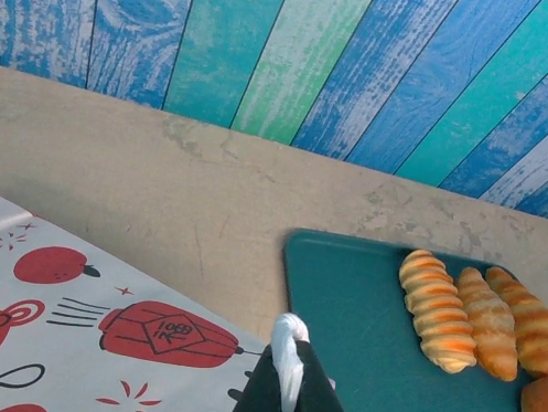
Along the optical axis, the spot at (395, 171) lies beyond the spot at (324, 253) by 196 millimeters.
